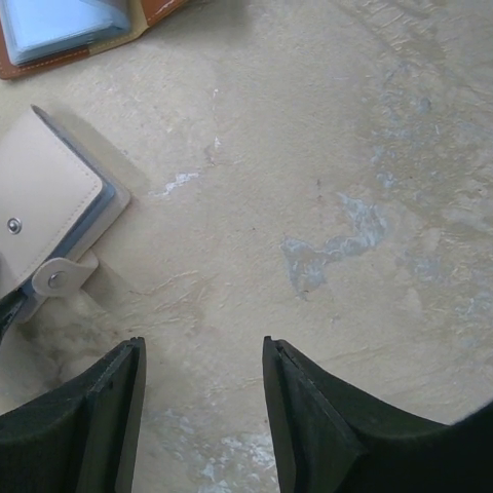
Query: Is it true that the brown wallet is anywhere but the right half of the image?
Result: yes
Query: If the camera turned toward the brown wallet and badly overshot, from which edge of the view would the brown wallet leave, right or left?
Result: right
